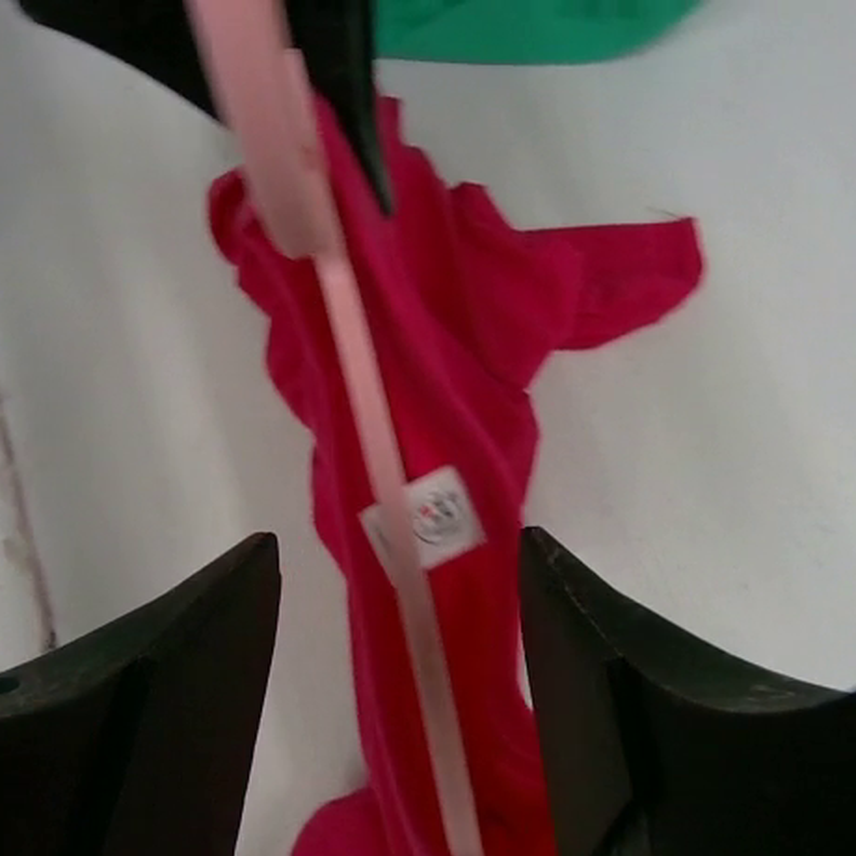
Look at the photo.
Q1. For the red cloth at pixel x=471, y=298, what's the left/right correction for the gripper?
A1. right 3.1 centimetres

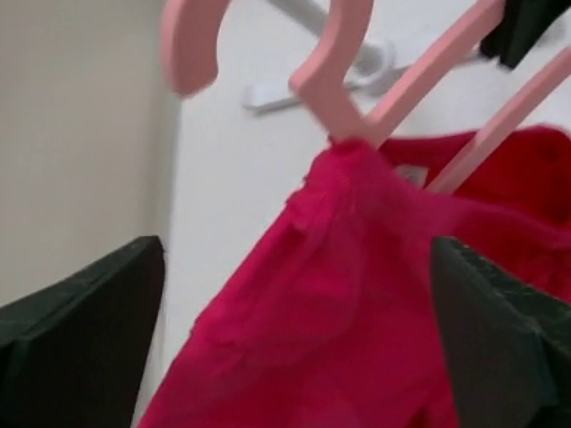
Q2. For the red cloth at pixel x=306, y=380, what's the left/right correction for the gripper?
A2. right 0.1 centimetres

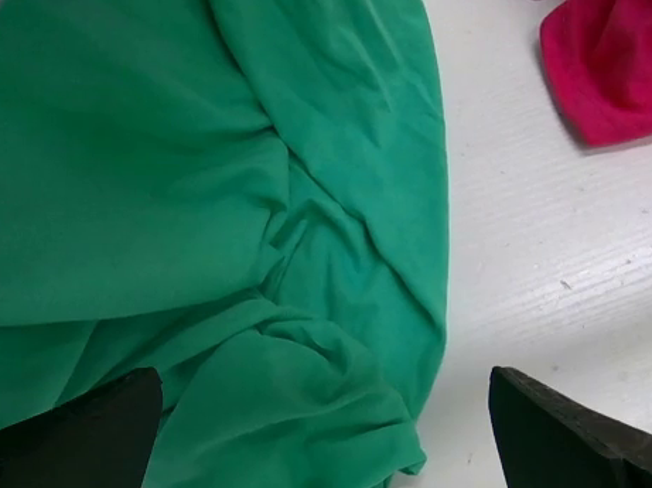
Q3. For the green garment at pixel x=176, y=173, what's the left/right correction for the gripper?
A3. left 6.9 centimetres

